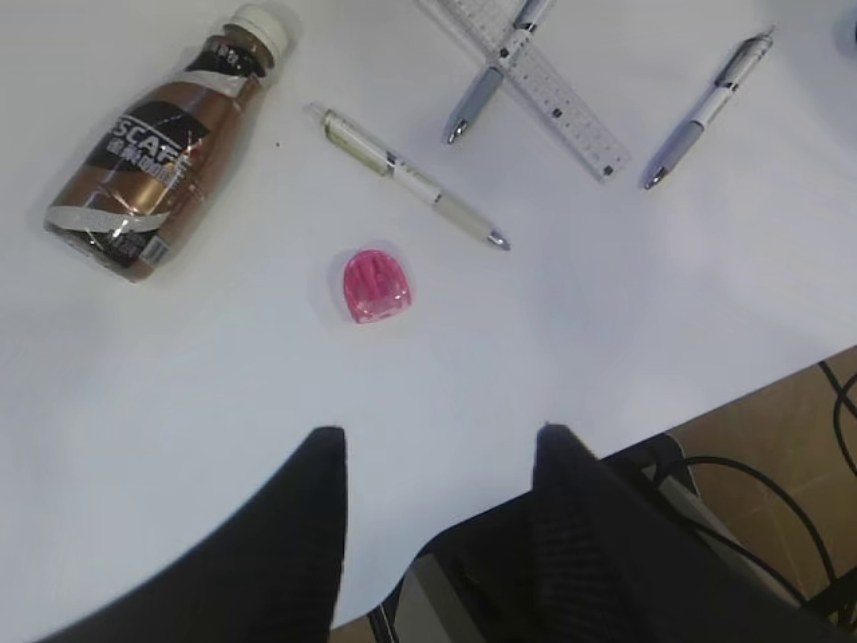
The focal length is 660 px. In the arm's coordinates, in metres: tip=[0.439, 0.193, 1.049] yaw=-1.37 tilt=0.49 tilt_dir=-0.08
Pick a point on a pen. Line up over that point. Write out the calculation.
Pen: at (409, 178)
Spot straight below the gripper: (366, 400)
Error right in the picture ~ 0.022 m
Error up in the picture ~ 0.134 m
Picture right, in the arm's axes = (cos(yaw), sin(yaw)) = (cos(-1.37), sin(-1.37)) = (0.199, -0.980)
Picture up, in the arm's axes = (-sin(yaw), cos(yaw)) = (0.980, 0.199)
Move = error right * picture right + error up * picture up = 0.022 * (0.199, -0.980) + 0.134 * (0.980, 0.199) = (0.136, 0.005) m
Goal = tip + move = (0.439, 0.193) + (0.136, 0.005) = (0.575, 0.198) m
Distance to move = sqrt(0.136**2 + 0.005**2) = 0.136 m
Lined up before moving (within 0.02 m)? 0.136 >= 0.02, so no
